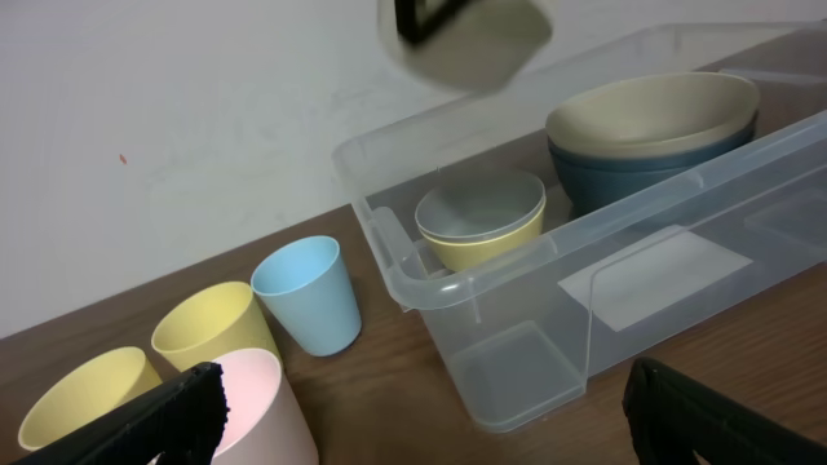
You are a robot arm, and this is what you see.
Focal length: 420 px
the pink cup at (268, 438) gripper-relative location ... left 7.8 cm, down 12.2 cm, forward 7.9 cm
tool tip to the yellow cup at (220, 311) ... 30.2 cm
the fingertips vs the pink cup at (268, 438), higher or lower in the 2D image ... higher
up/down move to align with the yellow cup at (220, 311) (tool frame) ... down 13.9 cm
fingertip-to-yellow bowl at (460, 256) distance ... 26.6 cm
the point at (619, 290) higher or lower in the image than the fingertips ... higher
